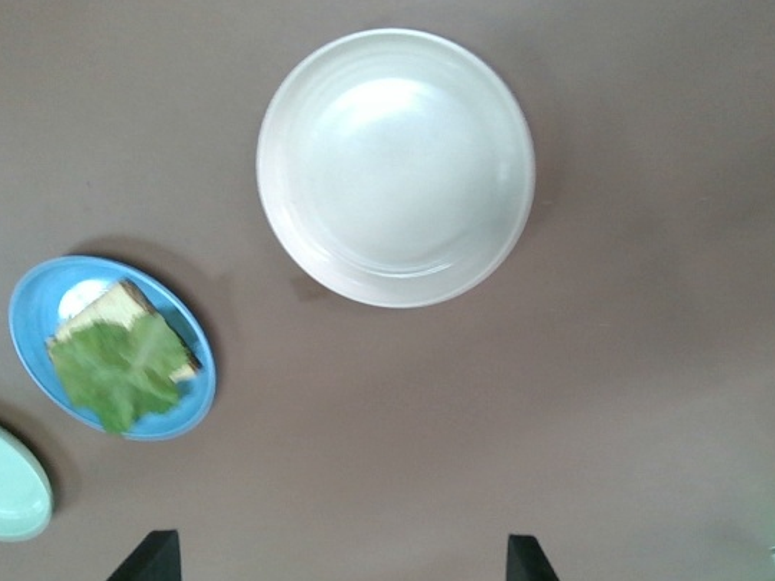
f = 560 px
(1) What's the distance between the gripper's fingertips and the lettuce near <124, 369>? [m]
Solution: 0.427 m
